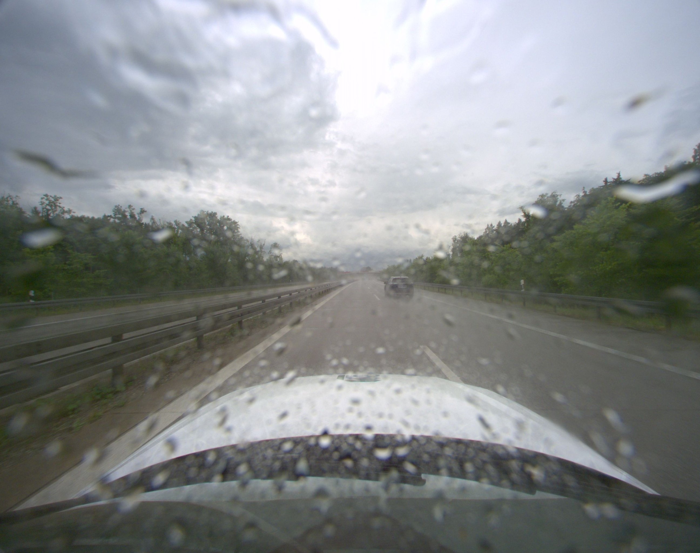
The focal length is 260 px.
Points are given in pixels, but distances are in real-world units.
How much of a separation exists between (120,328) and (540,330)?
9212mm

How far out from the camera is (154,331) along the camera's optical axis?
501 cm

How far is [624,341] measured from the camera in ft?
19.4

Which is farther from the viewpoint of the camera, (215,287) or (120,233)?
(215,287)

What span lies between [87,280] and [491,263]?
30835 millimetres

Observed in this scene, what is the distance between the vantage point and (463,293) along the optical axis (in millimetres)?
22032

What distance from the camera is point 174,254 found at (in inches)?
1097

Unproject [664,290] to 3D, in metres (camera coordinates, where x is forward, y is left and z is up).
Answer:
(10.44, -12.34, -0.61)

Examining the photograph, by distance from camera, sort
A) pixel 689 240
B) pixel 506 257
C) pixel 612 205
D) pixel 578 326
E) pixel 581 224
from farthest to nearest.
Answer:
pixel 506 257 > pixel 581 224 > pixel 612 205 > pixel 689 240 > pixel 578 326

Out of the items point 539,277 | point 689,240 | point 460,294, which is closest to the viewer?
point 689,240

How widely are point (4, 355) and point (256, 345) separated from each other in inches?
144

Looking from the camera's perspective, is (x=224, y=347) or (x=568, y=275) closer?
(x=224, y=347)

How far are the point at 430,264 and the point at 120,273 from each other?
3633cm

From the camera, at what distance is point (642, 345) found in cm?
560

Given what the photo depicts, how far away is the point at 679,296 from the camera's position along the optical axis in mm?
9839

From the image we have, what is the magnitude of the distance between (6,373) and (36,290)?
19763 millimetres

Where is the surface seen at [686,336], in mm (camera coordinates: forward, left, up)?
(6170, -7801, -1417)

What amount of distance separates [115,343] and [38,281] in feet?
64.2

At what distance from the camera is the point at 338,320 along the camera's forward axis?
9.11 metres

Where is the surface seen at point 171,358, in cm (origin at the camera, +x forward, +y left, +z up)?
(529, 371, -167)

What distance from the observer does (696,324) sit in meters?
8.32

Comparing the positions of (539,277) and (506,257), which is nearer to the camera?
(539,277)

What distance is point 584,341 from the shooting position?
5916 mm
